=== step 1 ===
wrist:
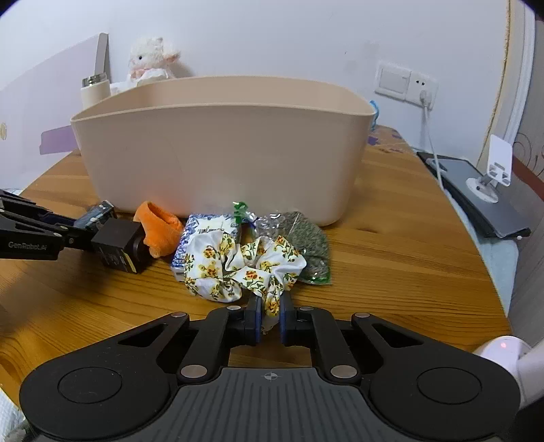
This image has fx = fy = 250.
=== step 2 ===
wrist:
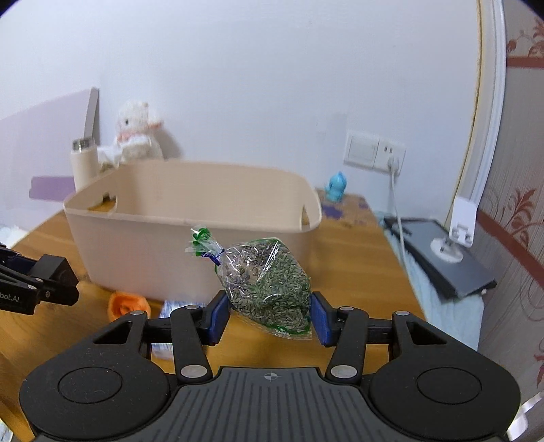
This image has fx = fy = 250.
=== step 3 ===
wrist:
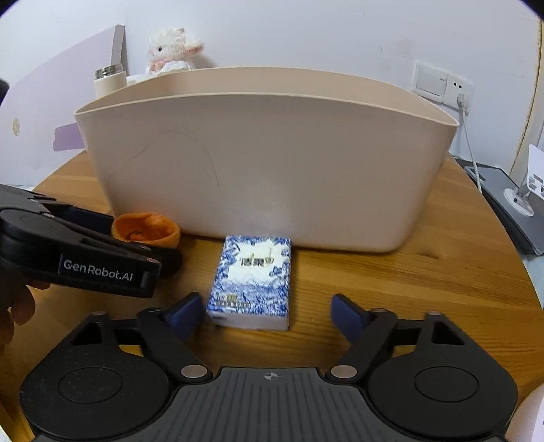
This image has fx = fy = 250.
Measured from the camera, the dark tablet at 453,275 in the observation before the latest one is 46 cm away.
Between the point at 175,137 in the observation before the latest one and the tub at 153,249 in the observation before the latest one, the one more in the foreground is the tub at 153,249 in the observation before the latest one.
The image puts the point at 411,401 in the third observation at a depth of 4 cm.
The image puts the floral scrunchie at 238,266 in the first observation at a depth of 15 cm.
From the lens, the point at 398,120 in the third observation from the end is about 58 cm away.
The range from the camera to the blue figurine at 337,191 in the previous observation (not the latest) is 62 cm.
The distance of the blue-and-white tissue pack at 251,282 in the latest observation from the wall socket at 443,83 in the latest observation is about 65 cm.
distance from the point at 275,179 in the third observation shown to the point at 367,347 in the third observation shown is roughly 11 cm
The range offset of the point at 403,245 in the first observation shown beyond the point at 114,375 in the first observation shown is 19 cm.
